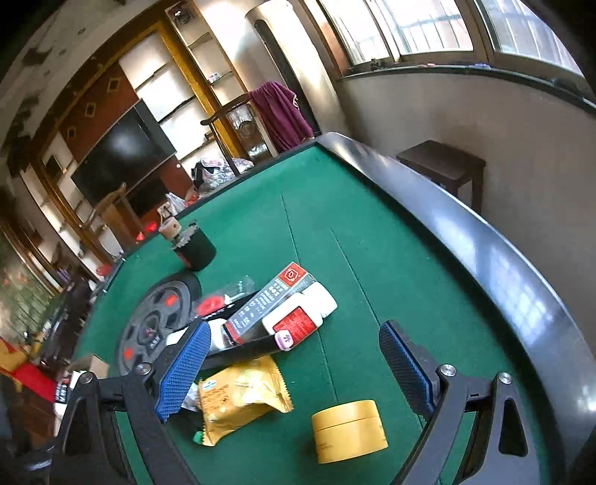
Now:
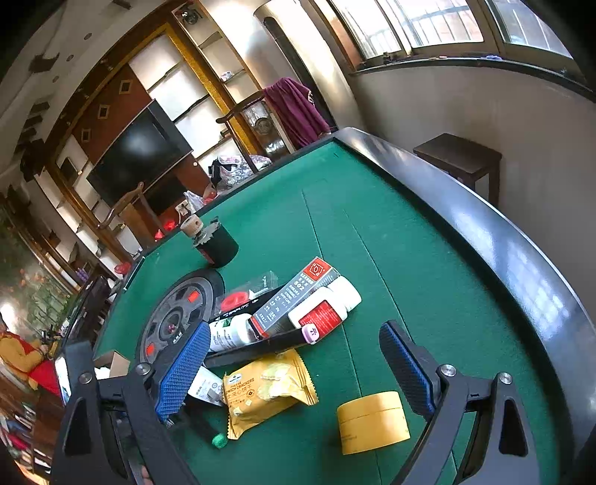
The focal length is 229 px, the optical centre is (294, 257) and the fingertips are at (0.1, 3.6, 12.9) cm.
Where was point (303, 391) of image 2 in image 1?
[277, 399]
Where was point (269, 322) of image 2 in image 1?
[244, 327]
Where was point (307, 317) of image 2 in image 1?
[281, 323]
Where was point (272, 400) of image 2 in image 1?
[246, 407]
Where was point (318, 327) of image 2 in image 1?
[292, 333]
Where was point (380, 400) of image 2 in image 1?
[355, 409]
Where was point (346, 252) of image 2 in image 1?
[323, 257]
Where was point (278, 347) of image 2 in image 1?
[252, 353]
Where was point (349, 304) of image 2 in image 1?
[325, 311]
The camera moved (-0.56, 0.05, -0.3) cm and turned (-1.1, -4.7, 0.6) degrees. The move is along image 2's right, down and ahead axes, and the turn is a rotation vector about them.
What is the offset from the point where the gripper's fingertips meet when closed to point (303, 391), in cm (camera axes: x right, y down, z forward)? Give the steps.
In image 1: (277, 399)
Lens distortion: too large to triangulate
Depth ≈ 14.5 cm
Right of the camera ≈ 0.6 cm
Down from the camera ≈ 9.7 cm
From the fingertips = (right, down, depth) - fingertips = (0.6, 9.7, 14.5) - (0.1, 3.6, 12.9) = (0.5, 6.1, 1.6) cm
Would closing now pinch that exact spot? no
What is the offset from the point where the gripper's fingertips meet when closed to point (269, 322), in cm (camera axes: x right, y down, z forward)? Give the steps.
In image 1: (244, 327)
Lens distortion: small
With the camera's turn undone = (244, 327) rotated by (1.1, 4.7, -0.6) degrees = (264, 322)
Parallax in x = 264 - 269 = -5 px, too small to triangulate
Depth ≈ 19.3 cm
Right of the camera = (x - centre x) * depth / focal length = (269 - 294) * 19.3 / 229 = -2.1 cm
Down from the camera = (y - centre y) * depth / focal length = (322 - 257) * 19.3 / 229 = 5.5 cm
From the fingertips = (right, down, depth) - fingertips = (-2.1, 5.5, 19.3) - (0.1, 3.6, 12.9) = (-2.2, 1.9, 6.4) cm
Would closing now pinch that exact spot? no
